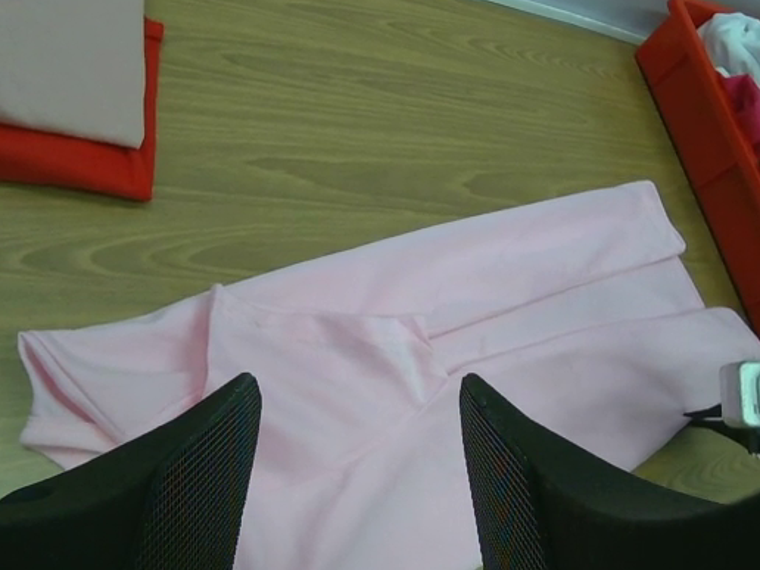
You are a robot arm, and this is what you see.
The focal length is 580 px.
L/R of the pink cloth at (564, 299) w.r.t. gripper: Right
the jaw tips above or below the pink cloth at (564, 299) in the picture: Below
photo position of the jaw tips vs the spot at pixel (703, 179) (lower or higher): Lower
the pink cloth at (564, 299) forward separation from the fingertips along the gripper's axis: 25 centimetres
